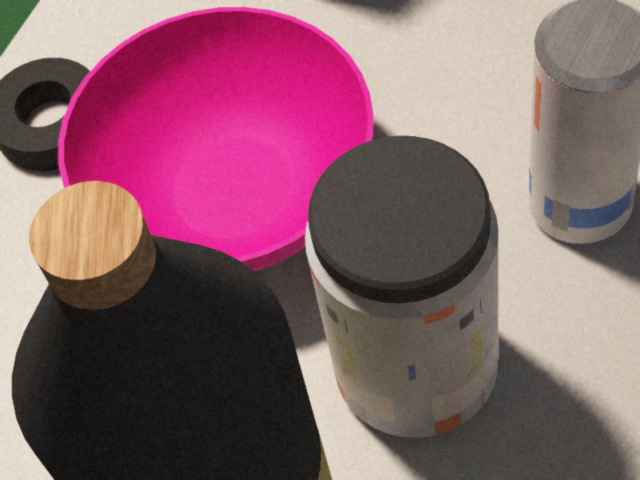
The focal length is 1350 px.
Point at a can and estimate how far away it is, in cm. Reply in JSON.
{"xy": [585, 120], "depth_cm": 59.5}
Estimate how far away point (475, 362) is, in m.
0.595
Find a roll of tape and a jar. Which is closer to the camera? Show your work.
Roll of tape: pixel (28, 96), depth ≈ 76.3 cm
Jar: pixel (407, 283), depth ≈ 52.1 cm
Compare the depths: 52.1 < 76.3
Closer: jar
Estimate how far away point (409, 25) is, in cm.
77.5
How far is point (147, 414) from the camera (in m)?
0.377
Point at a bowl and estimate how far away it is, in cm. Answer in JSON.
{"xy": [219, 127], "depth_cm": 74.5}
